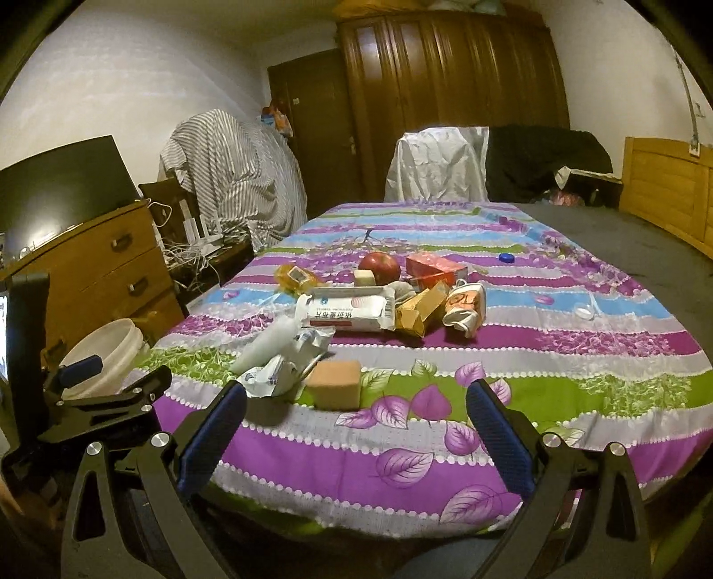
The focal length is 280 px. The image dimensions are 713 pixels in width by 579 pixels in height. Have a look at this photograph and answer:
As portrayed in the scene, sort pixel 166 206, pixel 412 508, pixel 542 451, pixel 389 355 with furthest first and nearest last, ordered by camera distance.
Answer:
pixel 166 206 → pixel 389 355 → pixel 412 508 → pixel 542 451

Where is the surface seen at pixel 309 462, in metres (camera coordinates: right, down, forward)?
(-0.040, 0.136, 0.203)

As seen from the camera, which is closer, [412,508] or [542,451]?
[542,451]

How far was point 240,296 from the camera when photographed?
0.53m

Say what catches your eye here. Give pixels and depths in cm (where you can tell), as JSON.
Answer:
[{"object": "yellow carton", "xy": [421, 310], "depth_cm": 34.4}, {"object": "crushed cup", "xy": [466, 307], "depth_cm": 32.2}, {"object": "red apple", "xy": [380, 266], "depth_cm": 47.9}, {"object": "red box", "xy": [435, 267]}, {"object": "sponge block", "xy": [335, 383], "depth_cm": 23.8}]

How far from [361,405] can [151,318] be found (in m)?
0.47

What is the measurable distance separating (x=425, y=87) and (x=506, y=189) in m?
1.08

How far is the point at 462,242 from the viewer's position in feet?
2.28

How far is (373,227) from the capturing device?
0.92 meters

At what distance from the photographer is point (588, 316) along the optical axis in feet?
1.08

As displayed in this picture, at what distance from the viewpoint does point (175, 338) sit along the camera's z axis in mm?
402

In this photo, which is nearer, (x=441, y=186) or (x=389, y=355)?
(x=389, y=355)

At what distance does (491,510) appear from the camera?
14.3 centimetres

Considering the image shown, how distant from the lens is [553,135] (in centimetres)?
126.8

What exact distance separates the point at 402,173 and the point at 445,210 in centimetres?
70.7

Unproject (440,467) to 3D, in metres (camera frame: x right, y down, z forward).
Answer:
(0.066, 0.129, 0.181)

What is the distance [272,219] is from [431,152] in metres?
1.12

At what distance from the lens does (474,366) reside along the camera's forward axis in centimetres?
27.6
